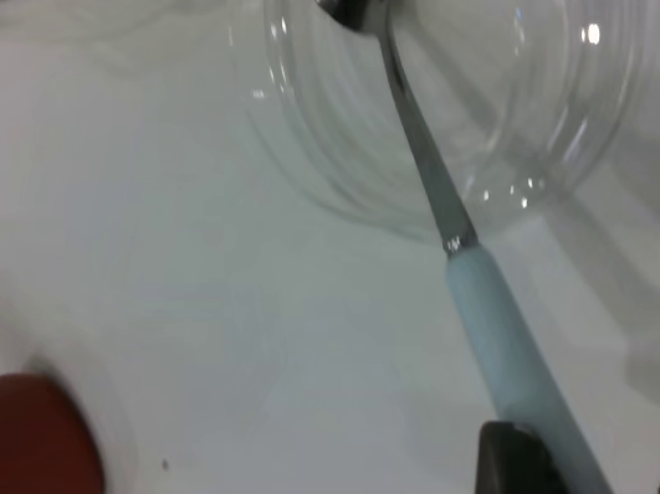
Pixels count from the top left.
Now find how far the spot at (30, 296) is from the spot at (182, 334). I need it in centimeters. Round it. ~13 centimeters
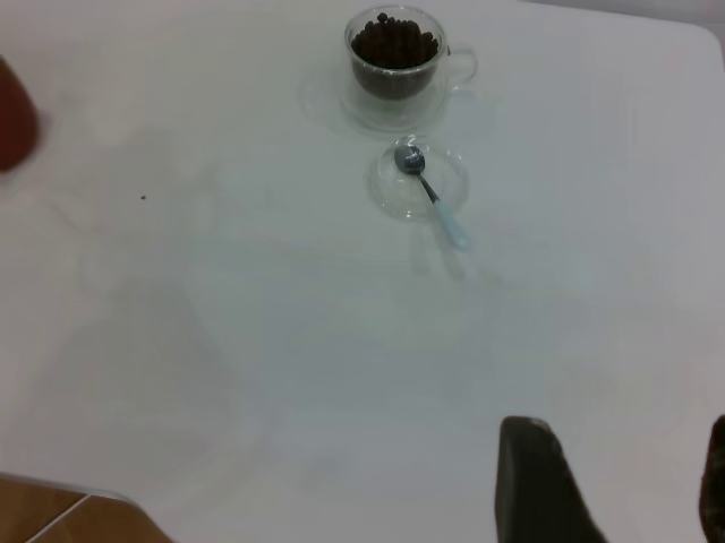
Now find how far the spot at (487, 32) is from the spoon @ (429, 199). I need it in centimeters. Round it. ~22 centimeters
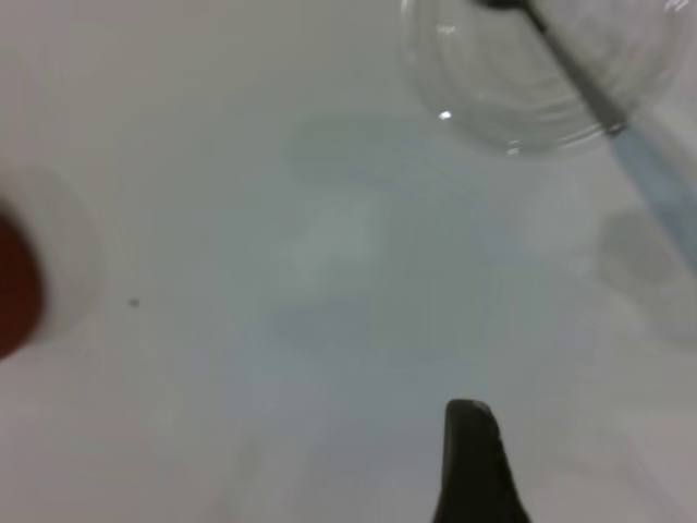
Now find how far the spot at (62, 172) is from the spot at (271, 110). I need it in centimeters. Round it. ~13 centimeters
